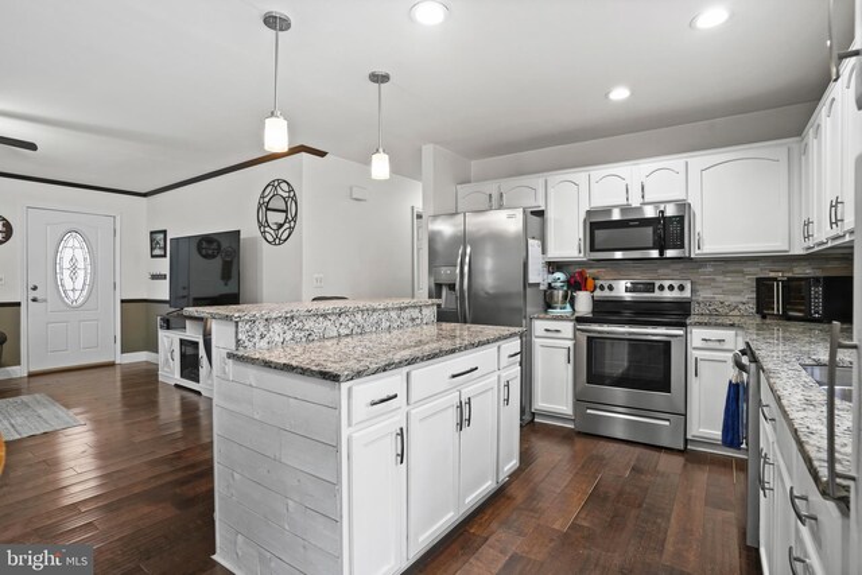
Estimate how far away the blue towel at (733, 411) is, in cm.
200.6
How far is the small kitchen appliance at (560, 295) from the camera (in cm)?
392.6
